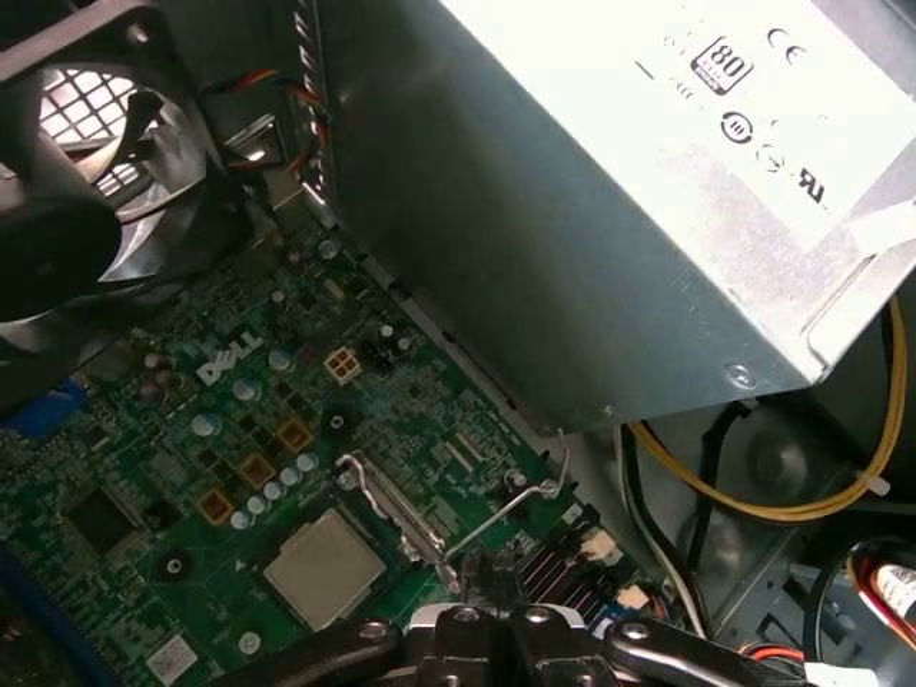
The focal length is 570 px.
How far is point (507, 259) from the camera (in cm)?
15.4
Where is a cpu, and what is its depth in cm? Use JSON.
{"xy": [322, 568], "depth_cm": 20.3}
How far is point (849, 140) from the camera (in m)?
0.109
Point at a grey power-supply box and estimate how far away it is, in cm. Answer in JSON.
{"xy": [616, 215], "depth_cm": 10.5}
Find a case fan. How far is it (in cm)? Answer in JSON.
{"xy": [72, 172], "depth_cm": 12.3}
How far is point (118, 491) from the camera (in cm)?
20.4
